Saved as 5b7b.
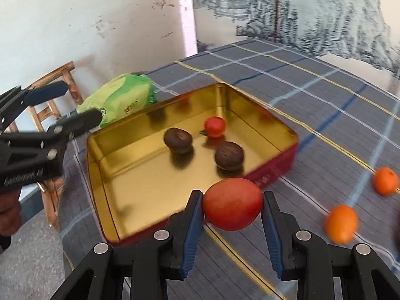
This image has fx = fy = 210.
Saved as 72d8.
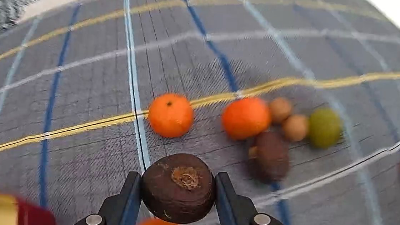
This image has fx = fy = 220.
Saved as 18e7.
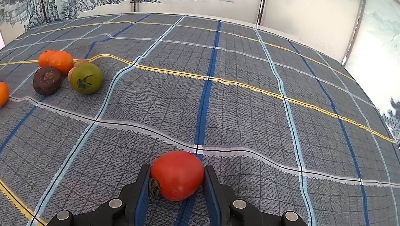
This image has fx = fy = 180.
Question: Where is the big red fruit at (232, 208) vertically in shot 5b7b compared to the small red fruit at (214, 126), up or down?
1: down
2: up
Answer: 1

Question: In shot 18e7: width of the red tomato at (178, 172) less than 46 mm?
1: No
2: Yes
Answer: 2

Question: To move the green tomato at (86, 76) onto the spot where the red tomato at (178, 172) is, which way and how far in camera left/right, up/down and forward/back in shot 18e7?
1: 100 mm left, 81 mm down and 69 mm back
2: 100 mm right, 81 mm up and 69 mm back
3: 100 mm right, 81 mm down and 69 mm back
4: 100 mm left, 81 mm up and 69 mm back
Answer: 3

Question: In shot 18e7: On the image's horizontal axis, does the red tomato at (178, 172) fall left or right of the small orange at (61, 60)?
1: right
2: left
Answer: 1

